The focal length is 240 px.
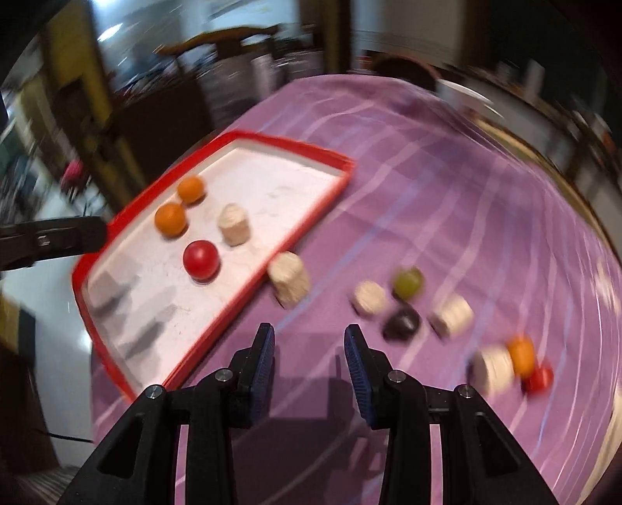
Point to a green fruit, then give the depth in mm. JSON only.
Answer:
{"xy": [407, 282], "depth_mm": 164}

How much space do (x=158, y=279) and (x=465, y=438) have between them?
0.243 meters

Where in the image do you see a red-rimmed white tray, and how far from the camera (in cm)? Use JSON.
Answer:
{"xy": [292, 147], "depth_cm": 27.3}

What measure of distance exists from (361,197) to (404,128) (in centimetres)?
20.0

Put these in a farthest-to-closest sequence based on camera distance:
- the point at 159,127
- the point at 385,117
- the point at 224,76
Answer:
1. the point at 159,127
2. the point at 224,76
3. the point at 385,117

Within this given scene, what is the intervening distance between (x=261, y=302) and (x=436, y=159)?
304mm

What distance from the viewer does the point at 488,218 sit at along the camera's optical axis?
22.0 centimetres

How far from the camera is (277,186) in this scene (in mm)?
255

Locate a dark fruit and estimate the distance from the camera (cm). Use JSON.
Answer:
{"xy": [401, 324], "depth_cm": 14.8}

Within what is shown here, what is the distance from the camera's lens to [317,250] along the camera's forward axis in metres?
0.205

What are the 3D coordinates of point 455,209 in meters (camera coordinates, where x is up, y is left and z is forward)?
(0.066, -0.168, 0.227)

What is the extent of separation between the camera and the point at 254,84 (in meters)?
0.571

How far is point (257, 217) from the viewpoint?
23.0 centimetres

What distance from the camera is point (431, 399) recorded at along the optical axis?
0.063 m

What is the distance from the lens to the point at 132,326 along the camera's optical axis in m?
0.170

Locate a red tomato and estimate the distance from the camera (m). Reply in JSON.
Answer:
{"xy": [201, 259], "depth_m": 0.179}

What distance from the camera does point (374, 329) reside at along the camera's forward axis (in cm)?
16.4

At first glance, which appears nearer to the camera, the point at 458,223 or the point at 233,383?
the point at 233,383

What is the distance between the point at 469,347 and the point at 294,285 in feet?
0.478

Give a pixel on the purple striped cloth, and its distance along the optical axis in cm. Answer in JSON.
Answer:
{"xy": [446, 202], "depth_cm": 23.3}

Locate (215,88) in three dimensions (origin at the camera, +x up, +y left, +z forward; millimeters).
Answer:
(523, 266, 514)

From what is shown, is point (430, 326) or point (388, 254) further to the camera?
point (388, 254)
